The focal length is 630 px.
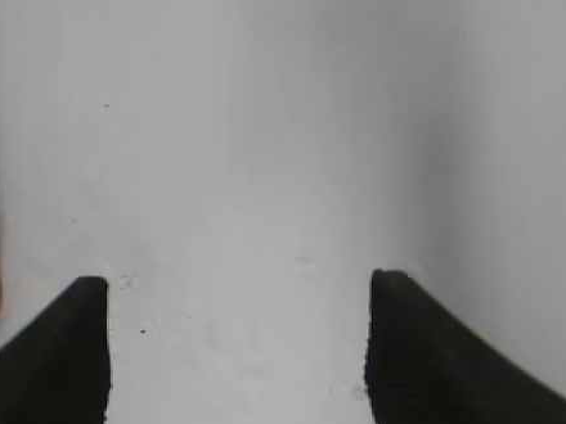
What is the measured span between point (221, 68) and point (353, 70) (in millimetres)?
77

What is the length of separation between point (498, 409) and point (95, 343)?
6.5 centimetres

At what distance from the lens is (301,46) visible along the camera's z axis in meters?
0.370

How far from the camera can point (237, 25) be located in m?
0.370

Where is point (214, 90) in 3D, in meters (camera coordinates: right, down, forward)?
(-0.041, -0.073, 0.373)

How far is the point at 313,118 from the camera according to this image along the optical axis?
37.2 cm

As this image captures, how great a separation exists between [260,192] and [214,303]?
7.3cm

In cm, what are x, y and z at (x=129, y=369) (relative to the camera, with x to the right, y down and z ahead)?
(-9.4, 9.6, 38.6)

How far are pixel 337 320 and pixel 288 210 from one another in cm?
7.2

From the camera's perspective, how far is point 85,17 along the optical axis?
1.220 ft

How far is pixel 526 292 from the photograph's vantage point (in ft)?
1.227

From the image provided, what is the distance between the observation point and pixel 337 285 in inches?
14.89

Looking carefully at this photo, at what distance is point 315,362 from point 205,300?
0.249ft

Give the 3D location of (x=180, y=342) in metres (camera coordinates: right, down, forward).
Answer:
(-0.062, 0.079, 0.384)

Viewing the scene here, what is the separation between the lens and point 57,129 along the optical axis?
37.8cm

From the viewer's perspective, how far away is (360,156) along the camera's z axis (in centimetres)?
37.3

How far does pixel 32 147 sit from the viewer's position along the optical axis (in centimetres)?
37.9

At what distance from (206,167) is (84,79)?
0.301 ft
